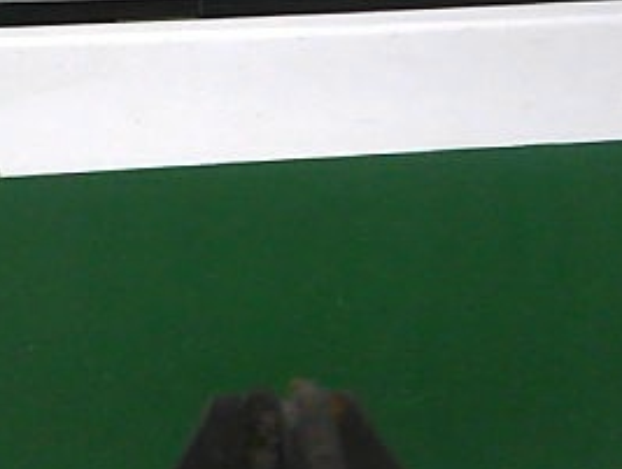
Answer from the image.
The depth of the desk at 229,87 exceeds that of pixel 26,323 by 19.5 cm.
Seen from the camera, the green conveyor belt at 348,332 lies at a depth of 37.7 cm.
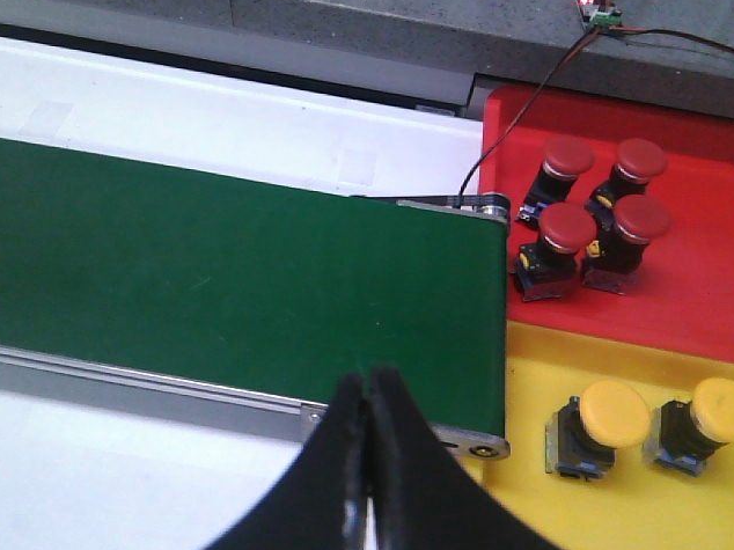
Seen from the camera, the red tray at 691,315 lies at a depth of 43.5 cm.
